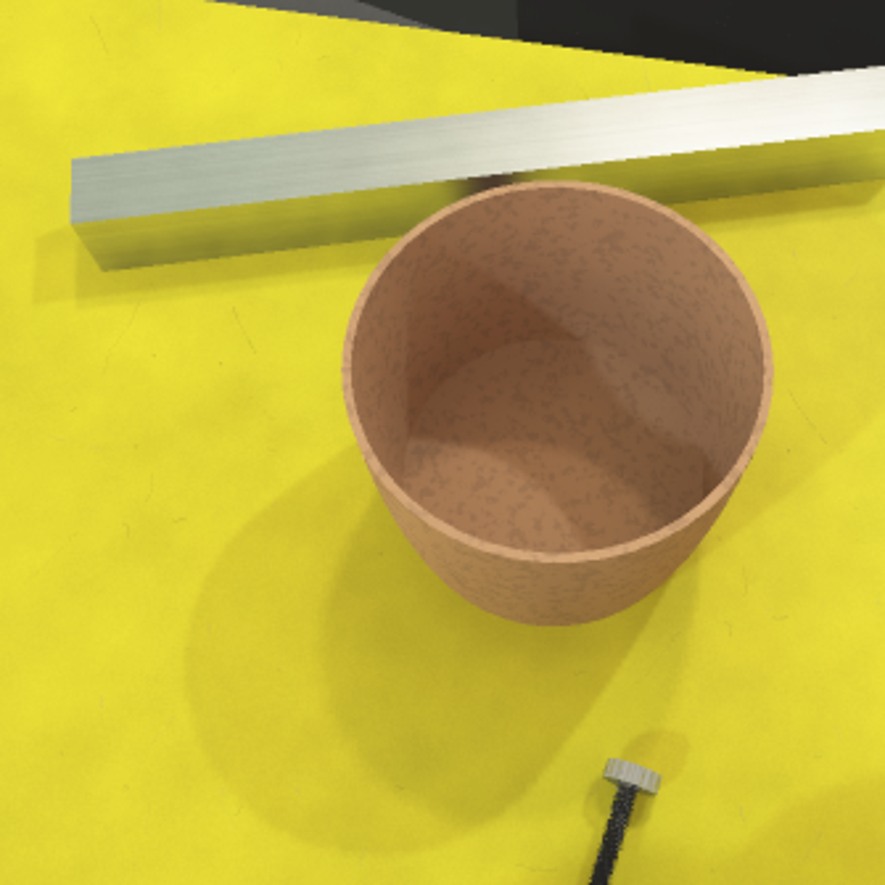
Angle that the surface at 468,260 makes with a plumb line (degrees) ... 2
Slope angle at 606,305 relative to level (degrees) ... 85
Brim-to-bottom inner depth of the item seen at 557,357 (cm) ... 6.4
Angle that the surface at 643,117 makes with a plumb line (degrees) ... 90
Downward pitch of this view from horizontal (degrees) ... 65
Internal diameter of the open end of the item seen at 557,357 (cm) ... 9.1
